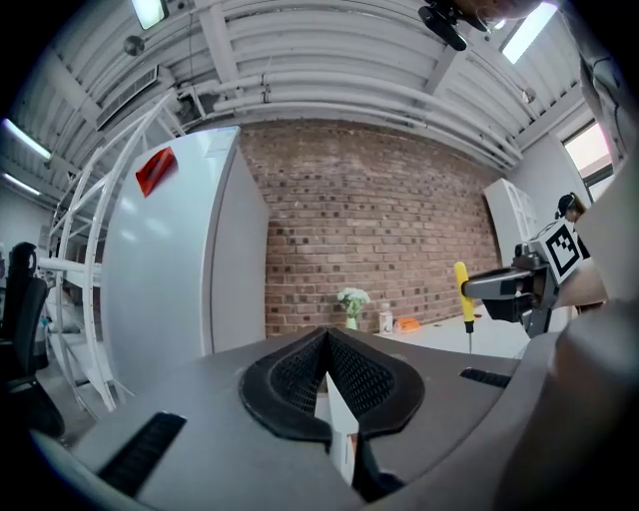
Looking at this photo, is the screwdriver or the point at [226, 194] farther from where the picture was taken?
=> The point at [226, 194]
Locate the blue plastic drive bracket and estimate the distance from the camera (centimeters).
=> I'd need a view that shows the blue plastic drive bracket, and this one doesn't.
